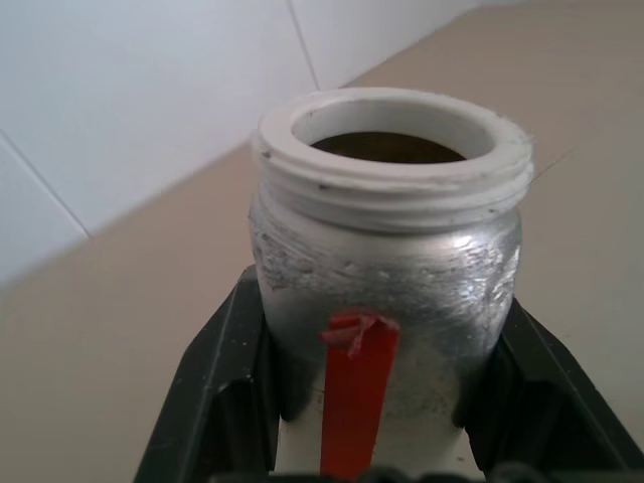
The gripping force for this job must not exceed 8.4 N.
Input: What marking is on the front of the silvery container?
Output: A red vertical strip
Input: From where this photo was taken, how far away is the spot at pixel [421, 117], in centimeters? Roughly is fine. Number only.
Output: 7
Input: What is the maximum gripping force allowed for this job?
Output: The maximum gripping force allowed is 8.4 N.
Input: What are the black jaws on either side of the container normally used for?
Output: Gripping
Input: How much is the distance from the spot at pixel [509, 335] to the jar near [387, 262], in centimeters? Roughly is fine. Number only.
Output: 3
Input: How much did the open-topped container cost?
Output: Can't tell from the photo
